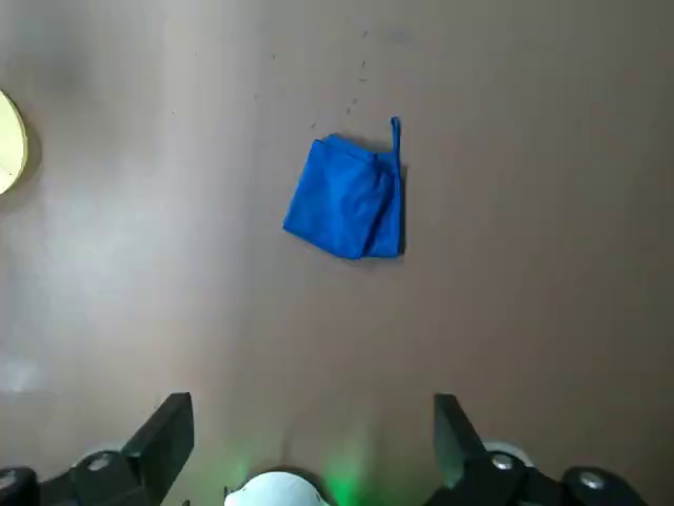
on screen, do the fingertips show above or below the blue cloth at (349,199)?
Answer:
below
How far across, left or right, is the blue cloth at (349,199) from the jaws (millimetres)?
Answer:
21 mm to the right
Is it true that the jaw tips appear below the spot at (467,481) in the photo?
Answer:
no
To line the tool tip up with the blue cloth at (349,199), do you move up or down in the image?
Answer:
up
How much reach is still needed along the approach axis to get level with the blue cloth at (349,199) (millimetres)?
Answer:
~403 mm
